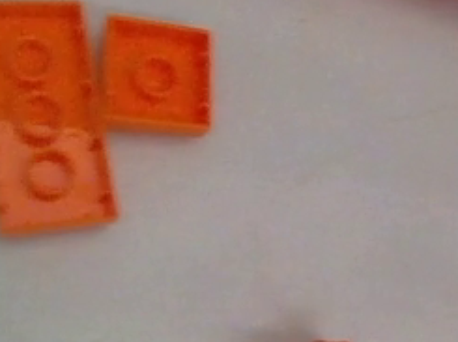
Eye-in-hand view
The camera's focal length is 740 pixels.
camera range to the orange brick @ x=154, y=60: 21.9 centimeters
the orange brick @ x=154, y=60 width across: 3.1 centimeters
